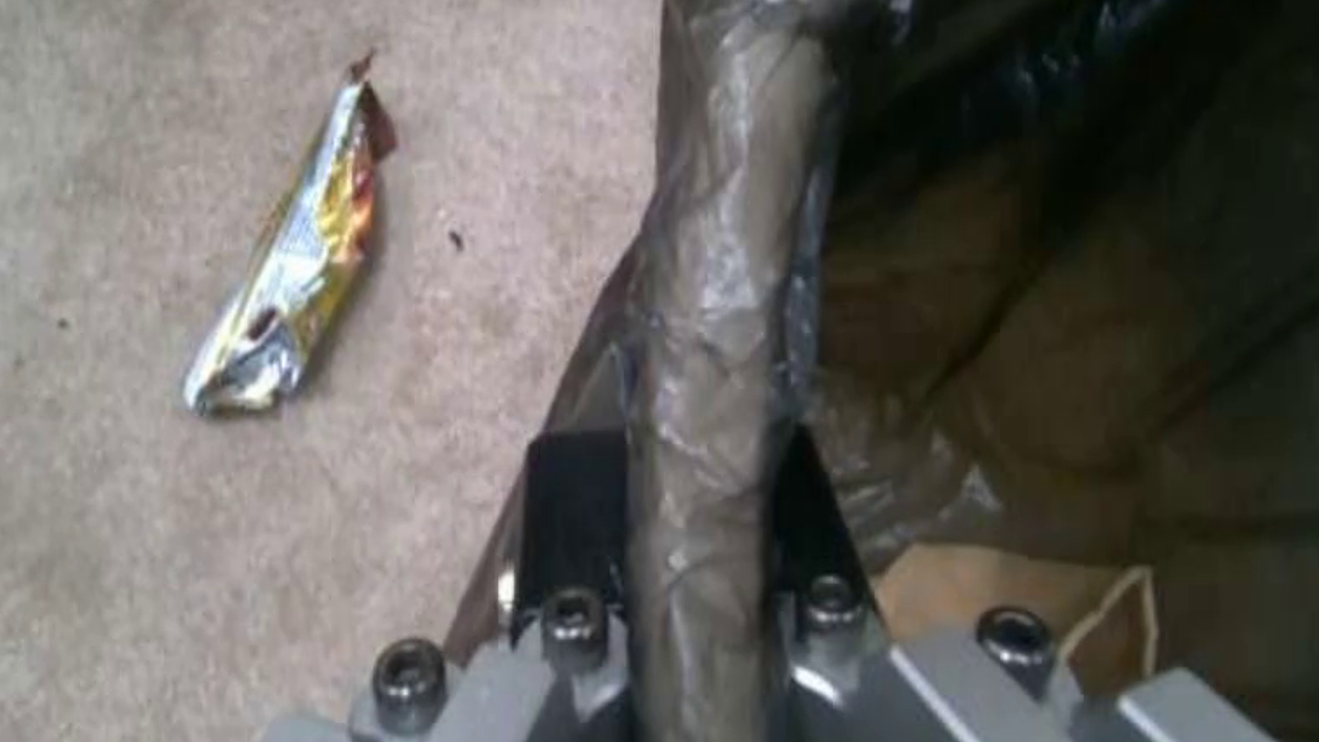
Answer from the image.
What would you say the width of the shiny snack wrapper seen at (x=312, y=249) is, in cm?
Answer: 5.8 cm
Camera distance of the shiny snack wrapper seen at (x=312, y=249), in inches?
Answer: 18.6 in
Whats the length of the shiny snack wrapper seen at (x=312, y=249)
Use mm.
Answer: 184 mm
